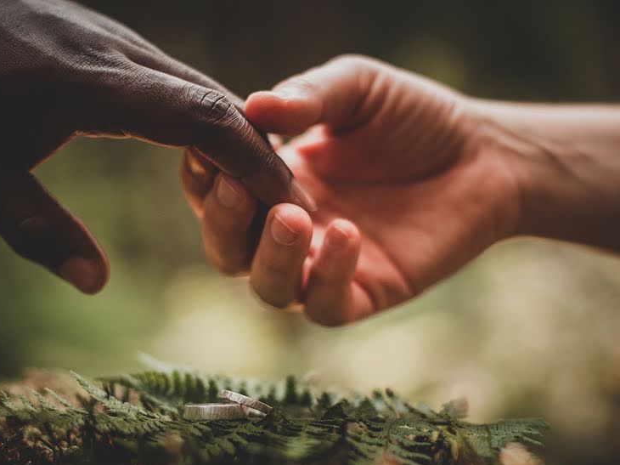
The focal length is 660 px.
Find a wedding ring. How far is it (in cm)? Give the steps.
Pixel: (215, 411)
Edges: (183, 412), (247, 411)
Apparent size = √((247 − 183)² + (412 − 411)²) = 64 px
Real size ≈ 2.0 cm
Depth = focal length × real size ÷ apparent size = 660 × 2.0 ÷ 64 = 20.6 cm
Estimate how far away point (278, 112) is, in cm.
28.9
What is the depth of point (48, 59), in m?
0.254
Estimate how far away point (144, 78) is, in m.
0.259
